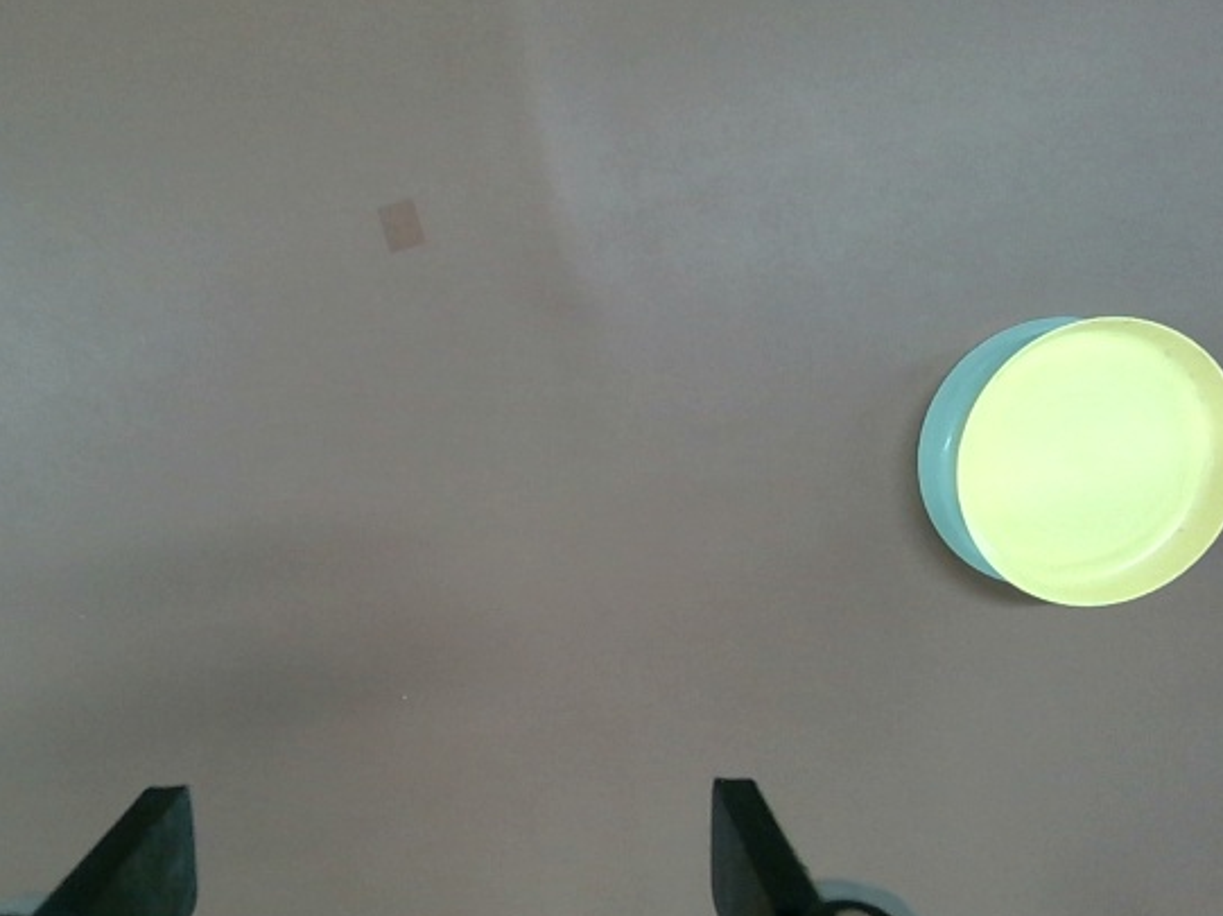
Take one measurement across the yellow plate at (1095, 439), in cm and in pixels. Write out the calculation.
Actual size ≈ 18.7 cm
Edges: (1091, 320), (1091, 605)
Size in the image = 605 − 320 = 285 px
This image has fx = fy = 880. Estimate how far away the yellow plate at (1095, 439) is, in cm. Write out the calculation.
Depth = focal length × actual size / size in the image = 880 × 18.7 / 285 = 57.7 cm
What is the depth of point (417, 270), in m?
0.569
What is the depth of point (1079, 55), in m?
0.550
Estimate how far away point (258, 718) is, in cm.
61.1
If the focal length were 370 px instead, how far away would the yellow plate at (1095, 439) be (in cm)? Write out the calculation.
Depth = focal length × actual size / size in the image = 370 × 18.7 / 285 = 24.3 cm
